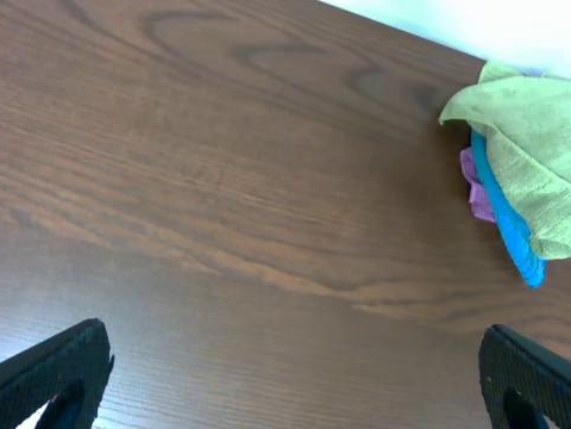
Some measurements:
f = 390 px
In terms of distance to the camera, between the spot at pixel 169,144 and the spot at pixel 407,41 the larger belongs to the spot at pixel 407,41.
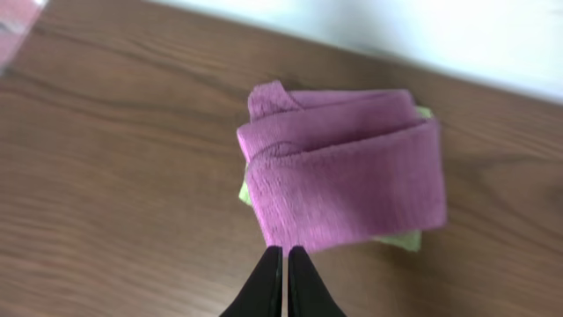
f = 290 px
In terms of distance to the camera, between the spot at pixel 126,180 and the spot at pixel 403,148 the larger belongs to the spot at pixel 126,180.
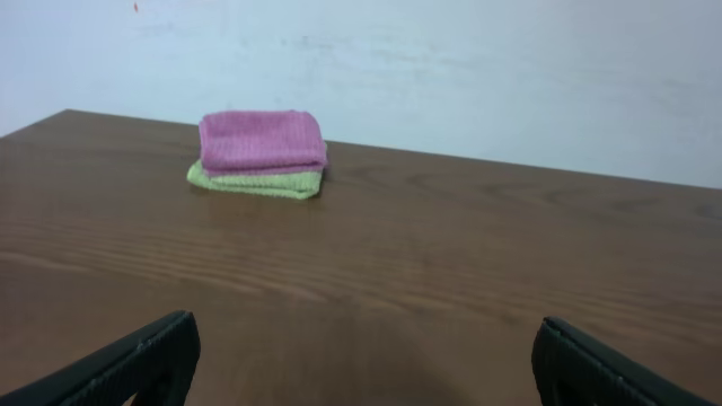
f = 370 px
In terms of distance to the camera, between the spot at pixel 445,212 and the spot at pixel 193,108 the larger belongs to the spot at pixel 193,108.
